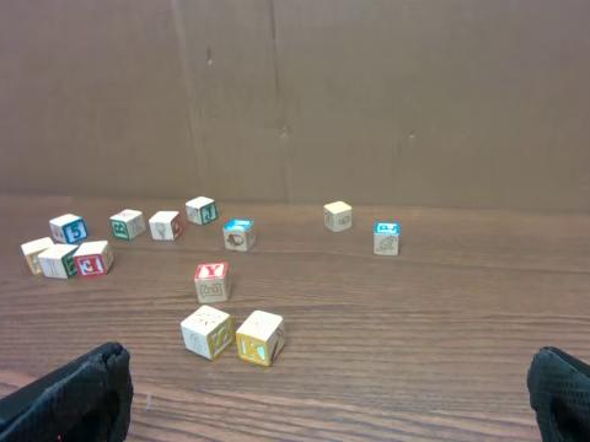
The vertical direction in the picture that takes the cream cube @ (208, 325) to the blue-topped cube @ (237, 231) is up.
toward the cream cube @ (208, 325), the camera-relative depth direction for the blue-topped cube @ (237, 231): closer
